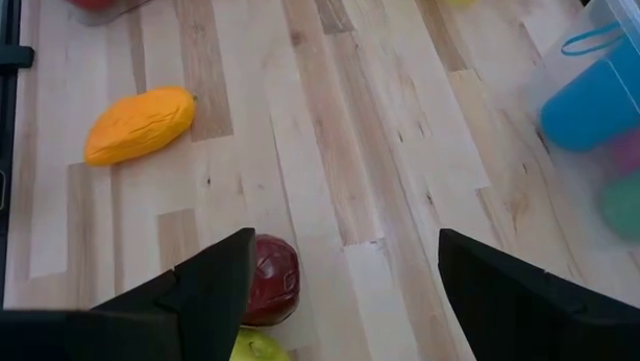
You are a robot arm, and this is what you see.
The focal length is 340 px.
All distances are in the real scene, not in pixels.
Based on this photo, what's the distance between the point at (606, 220) and the point at (621, 53)? Roughly is fine. 18 cm
I need the actual distance from the point at (244, 253) to the point at (51, 248), not the on-screen one. Roughly is fine. 34 cm
Distance of the point at (606, 220) from the lens? Roughly is fine. 36 cm
